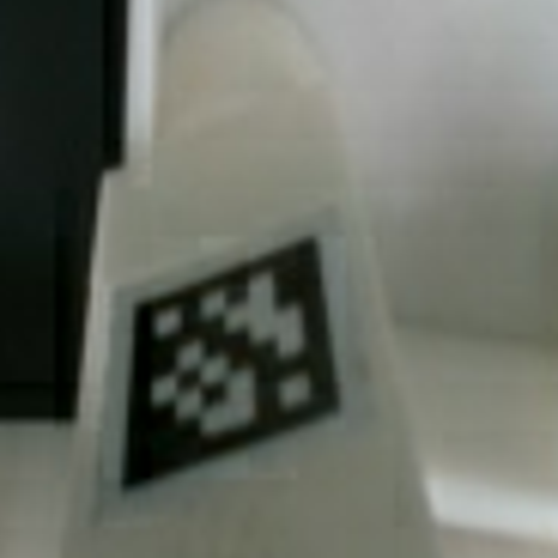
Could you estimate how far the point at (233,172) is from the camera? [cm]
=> 11.7 cm.
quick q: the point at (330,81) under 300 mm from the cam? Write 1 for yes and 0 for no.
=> 1
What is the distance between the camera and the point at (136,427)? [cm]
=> 9.1 cm.
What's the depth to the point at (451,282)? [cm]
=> 16.1 cm.
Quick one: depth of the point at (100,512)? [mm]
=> 84 mm.
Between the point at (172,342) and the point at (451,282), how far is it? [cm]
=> 7.4 cm.
